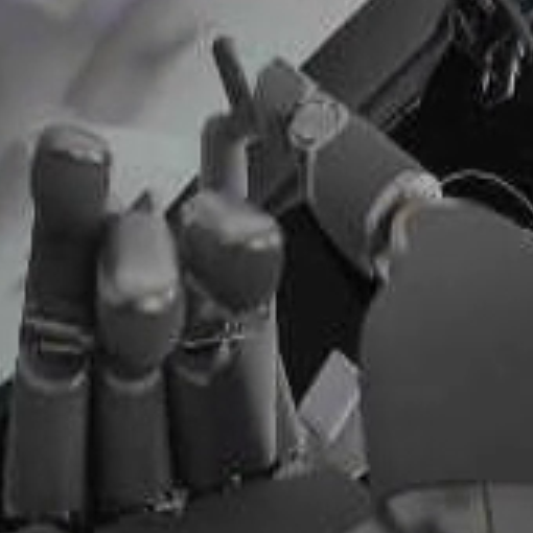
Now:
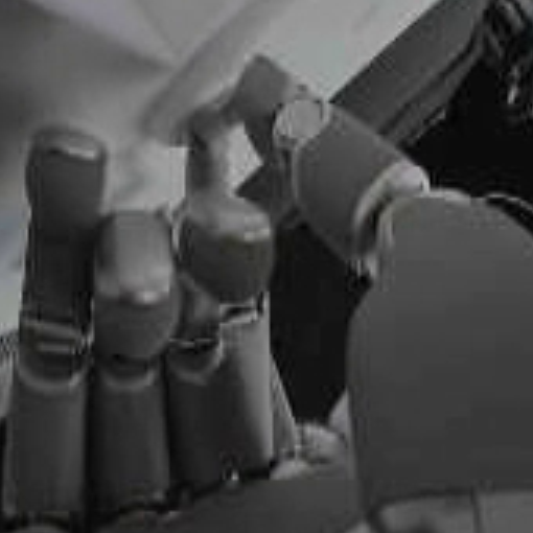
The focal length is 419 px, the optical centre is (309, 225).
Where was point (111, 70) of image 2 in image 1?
[18, 37]
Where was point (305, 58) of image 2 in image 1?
[253, 26]
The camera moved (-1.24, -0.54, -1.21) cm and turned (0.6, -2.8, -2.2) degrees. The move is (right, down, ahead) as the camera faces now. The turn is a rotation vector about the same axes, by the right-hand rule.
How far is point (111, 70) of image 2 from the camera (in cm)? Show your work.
In image 1: (18, 37)
Lens distortion: too large to triangulate
Depth ≈ 9.5 cm
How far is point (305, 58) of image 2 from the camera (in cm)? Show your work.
In image 1: (253, 26)
Lens distortion: too large to triangulate
Depth ≈ 16.9 cm
